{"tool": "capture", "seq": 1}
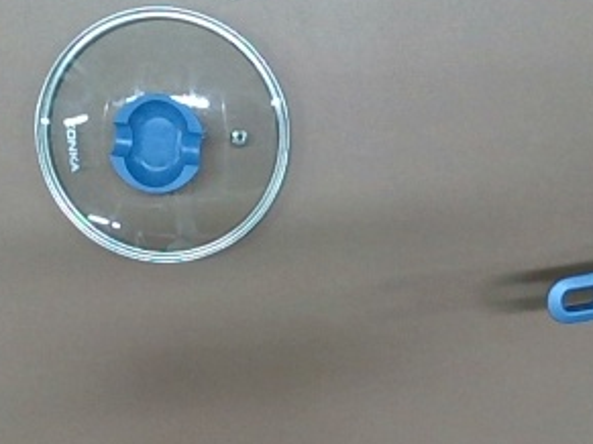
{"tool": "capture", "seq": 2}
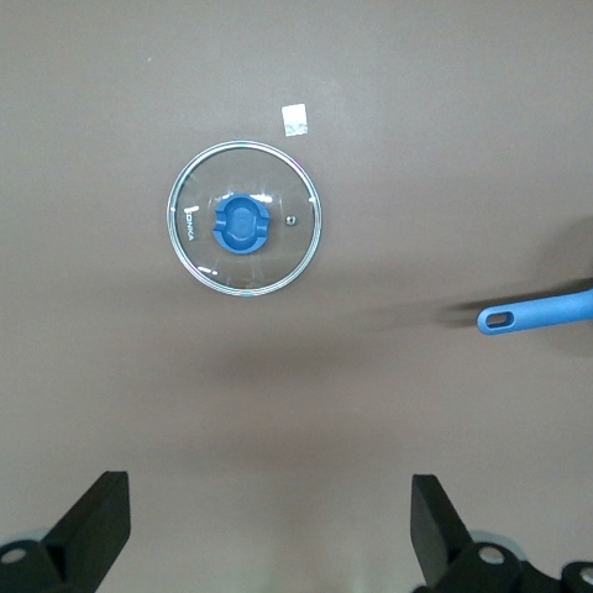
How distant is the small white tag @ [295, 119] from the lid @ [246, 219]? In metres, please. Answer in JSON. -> {"answer_m": 0.122}
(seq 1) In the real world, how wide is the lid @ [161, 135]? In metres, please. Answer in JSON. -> {"answer_m": 0.168}
